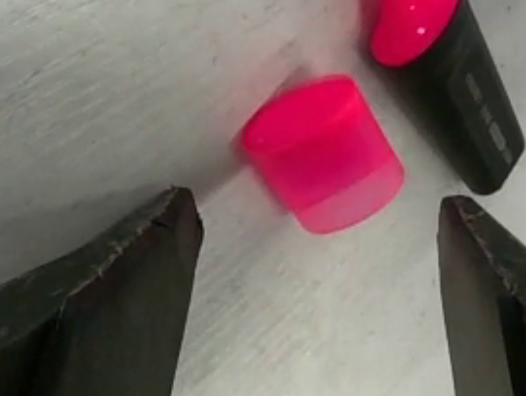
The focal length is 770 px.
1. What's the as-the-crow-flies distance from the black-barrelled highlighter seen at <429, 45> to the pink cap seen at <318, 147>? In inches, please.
1.4
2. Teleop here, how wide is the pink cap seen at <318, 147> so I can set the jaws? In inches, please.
1.1
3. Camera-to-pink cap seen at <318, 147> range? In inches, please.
6.2
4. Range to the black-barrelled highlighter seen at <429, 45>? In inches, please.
6.6
